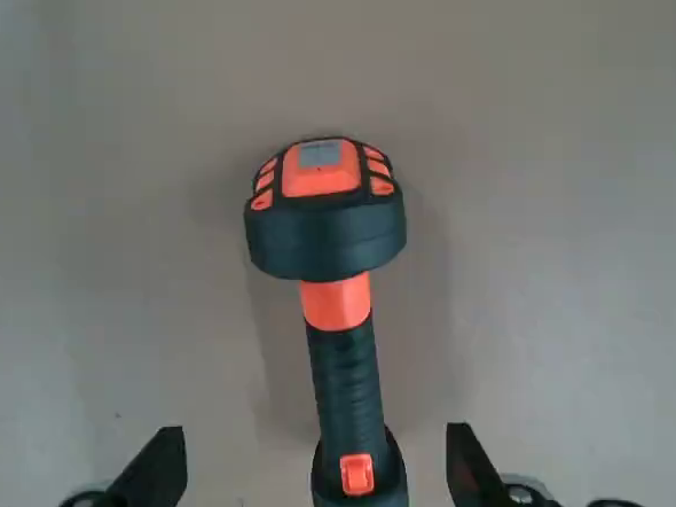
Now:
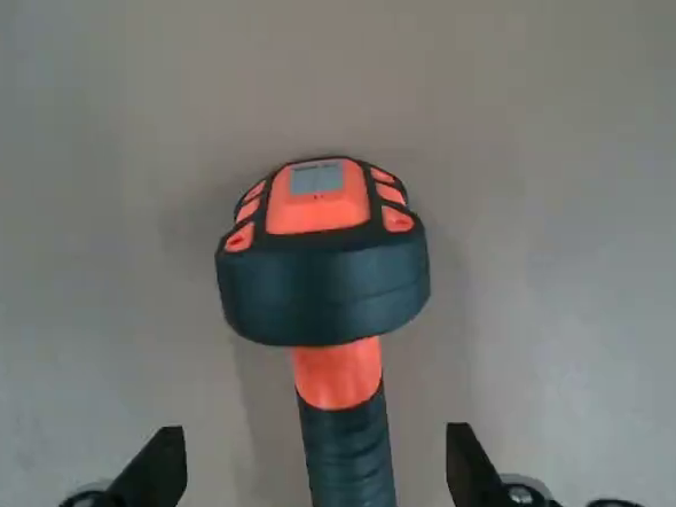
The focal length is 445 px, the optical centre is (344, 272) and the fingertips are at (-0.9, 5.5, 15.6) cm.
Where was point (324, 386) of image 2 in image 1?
[326, 312]
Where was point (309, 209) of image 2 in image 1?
[314, 178]
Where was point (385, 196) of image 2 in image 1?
[373, 169]
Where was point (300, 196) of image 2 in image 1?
[307, 168]
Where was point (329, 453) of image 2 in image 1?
[330, 364]
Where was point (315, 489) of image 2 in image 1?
[319, 394]
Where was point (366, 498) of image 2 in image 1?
[359, 399]
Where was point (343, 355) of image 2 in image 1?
[340, 287]
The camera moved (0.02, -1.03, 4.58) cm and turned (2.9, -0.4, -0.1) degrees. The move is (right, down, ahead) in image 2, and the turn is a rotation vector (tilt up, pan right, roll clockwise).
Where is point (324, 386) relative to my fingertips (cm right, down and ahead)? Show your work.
Same point in image 1: (326, 312)
Lens distortion: small
Corrected for the turn = (326, 312) rotated by (-2.9, 0.4, 0.1) degrees = (329, 335)
Parallax in y = 335 - 386 = -51 px
Pixels from centre = 335 - 272 = 63 px
Depth = (focal length · move down - pixels from centre · move ahead) / parallax = (445 · (-1.03) - 63 · 4.58) / (-51) = (-458.35 - 288.54) / (-51) = -746.89 / (-51) = 14.6 cm
Right of the camera = (x - centre x) · depth / focal length = (324 - 344) · 14.6 / 445 = -0.7 cm
Down from the camera = (y - centre y) · depth / focal length = (386 - 272) · 14.6 / 445 = 3.7 cm
From the fingertips = (right, down, depth) - fingertips = (-0.7, 3.7, 14.6) - (-0.9, 5.5, 15.6) = (0.2, -1.8, -1.0) cm
Between the fingers? no
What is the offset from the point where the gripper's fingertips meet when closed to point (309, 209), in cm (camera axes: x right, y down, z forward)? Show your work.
Same point in image 1: (314, 178)
Lens distortion: small
Corrected for the turn = (314, 178) rotated by (-2.9, 0.4, 0.1) degrees = (318, 201)
Parallax in x = 318 - 309 = 9 px, too small to triangulate
Depth by eye ≈ 14.4 cm
Right of the camera = (x - centre x) · depth / focal length = (309 - 344) · 14.4 / 445 = -1.1 cm
Down from the camera = (y - centre y) · depth / focal length = (209 - 272) · 14.4 / 445 = -2.0 cm
From the fingertips = (right, down, depth) - fingertips = (-1.1, -2.0, 14.4) - (-0.9, 5.5, 15.6) = (-0.2, -7.5, -1.2) cm
Between the fingers? no
